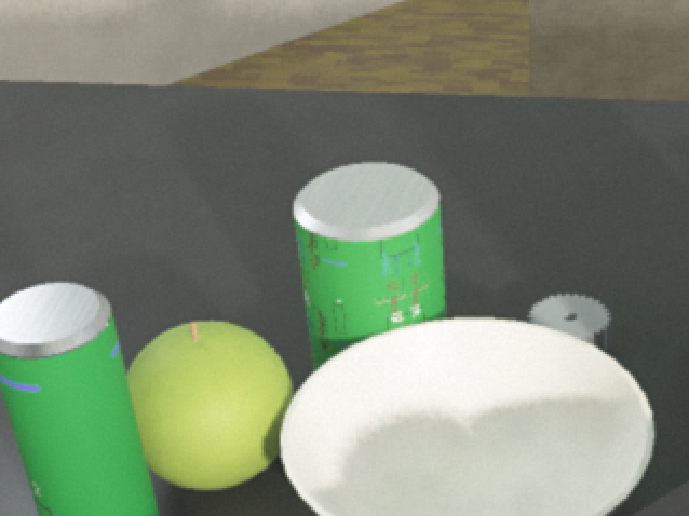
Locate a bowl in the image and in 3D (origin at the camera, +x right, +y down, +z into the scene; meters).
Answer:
(467, 445), at (0.062, 0.095, 0.668)

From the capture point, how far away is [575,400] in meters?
0.654

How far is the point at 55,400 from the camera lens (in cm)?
56.0

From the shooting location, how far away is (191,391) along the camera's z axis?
24.41 inches

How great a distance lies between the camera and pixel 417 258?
66.6 cm

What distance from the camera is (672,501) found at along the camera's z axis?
0.522 meters

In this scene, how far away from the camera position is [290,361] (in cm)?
75.0

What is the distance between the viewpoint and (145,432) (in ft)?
2.062

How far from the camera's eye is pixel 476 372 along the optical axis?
2.231 feet
